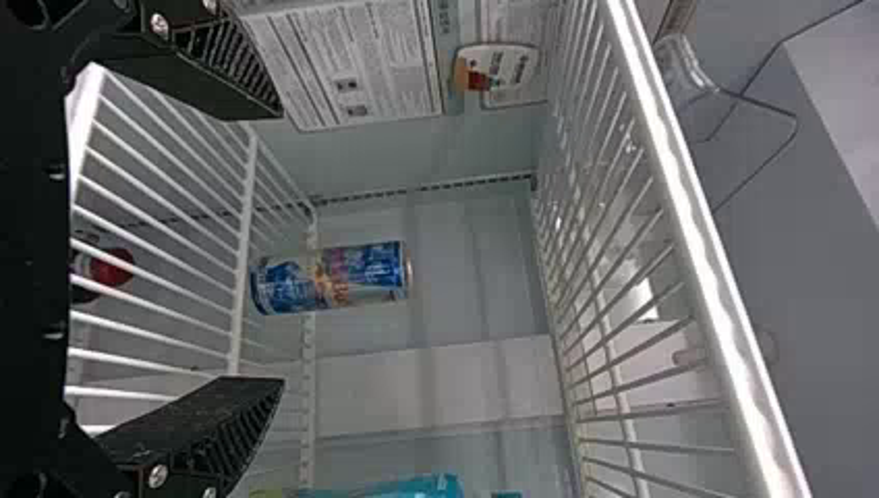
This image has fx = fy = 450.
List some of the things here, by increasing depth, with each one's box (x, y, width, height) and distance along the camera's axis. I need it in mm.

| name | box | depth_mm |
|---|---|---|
| blue drink can | [249, 241, 161, 74] | 372 |
| red round object | [89, 247, 46, 41] | 424 |

